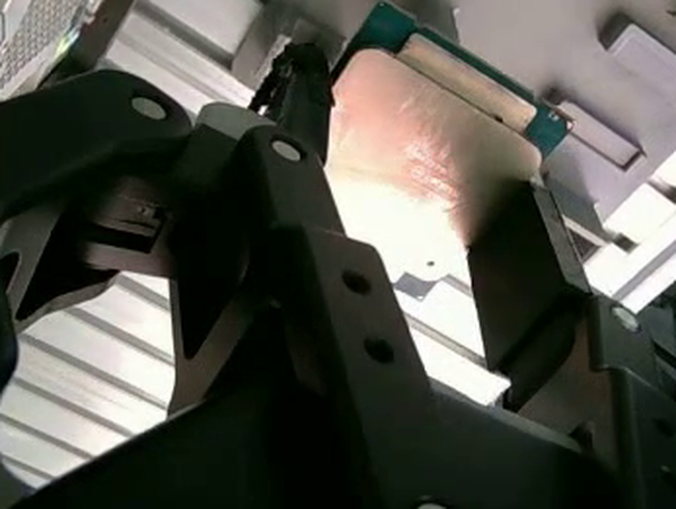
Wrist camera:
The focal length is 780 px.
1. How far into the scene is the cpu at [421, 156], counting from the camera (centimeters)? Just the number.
14.8
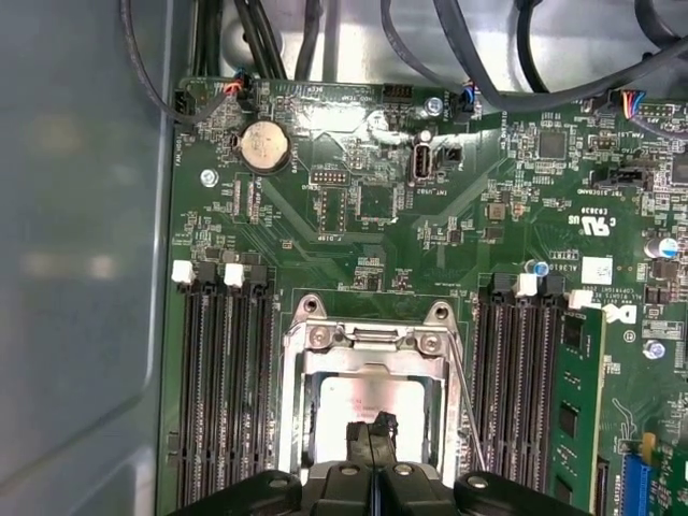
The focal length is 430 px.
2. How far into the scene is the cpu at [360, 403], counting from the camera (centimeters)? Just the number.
17.6
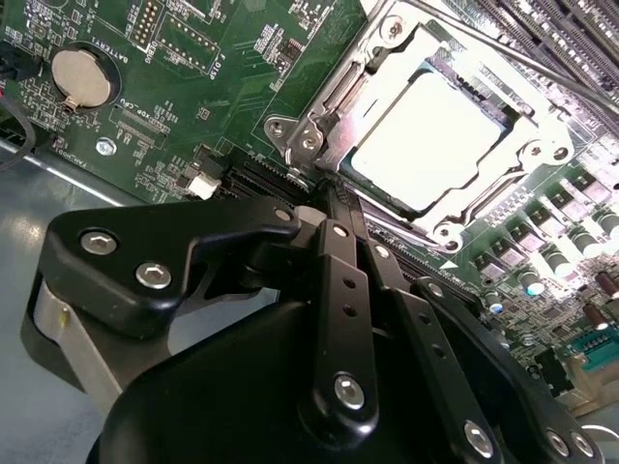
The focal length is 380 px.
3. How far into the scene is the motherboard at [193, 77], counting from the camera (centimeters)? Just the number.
13.7
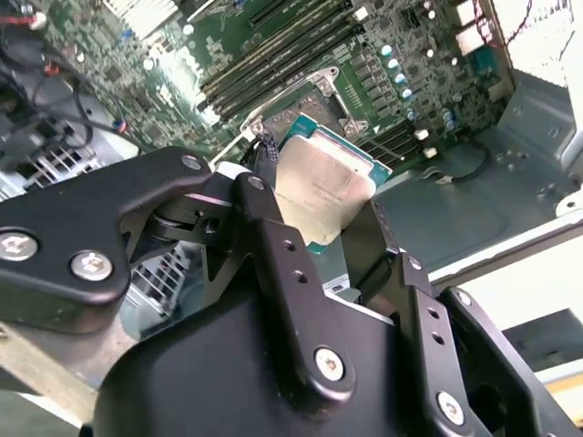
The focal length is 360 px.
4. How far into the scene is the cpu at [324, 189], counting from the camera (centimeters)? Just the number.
15.3
